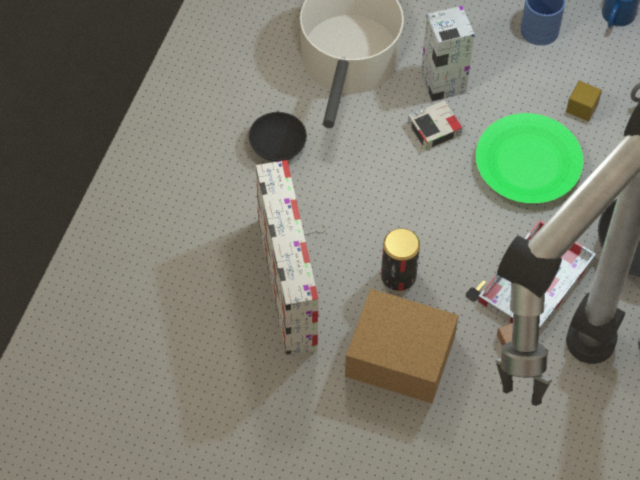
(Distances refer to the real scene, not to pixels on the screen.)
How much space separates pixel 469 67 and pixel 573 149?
253mm

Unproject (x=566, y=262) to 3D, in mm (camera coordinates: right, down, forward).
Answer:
(456, 42, 3255)

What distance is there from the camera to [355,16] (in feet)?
11.608

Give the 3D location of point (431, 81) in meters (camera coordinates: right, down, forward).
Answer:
(0.215, -0.306, 3.401)

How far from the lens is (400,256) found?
10.239 feet

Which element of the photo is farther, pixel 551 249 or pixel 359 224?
pixel 359 224

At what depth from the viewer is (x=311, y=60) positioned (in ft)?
11.199

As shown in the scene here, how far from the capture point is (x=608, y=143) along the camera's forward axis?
11.134 ft

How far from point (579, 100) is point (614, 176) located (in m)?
0.838

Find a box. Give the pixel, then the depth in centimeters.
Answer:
(287, 257), 303.8 centimeters

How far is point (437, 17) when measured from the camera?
3.302 m

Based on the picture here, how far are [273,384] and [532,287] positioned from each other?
0.680 metres

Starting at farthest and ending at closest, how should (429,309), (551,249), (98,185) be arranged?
1. (98,185)
2. (429,309)
3. (551,249)

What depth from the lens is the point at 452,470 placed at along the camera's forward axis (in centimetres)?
304.6

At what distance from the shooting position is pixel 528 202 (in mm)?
3297

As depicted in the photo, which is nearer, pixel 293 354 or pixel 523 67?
pixel 293 354

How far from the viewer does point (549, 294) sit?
126.80 inches

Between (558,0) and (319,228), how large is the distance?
682mm
